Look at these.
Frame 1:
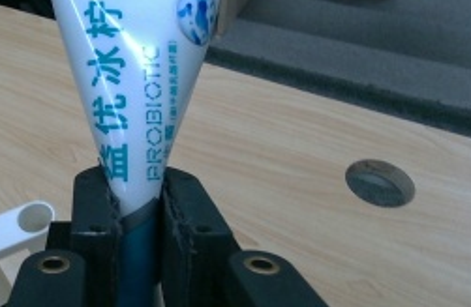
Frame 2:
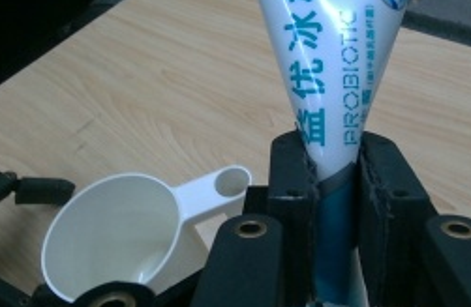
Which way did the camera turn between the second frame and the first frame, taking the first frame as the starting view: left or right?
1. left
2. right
1
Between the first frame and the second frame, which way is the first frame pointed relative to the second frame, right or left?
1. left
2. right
2
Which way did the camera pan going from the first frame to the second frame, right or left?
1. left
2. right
1
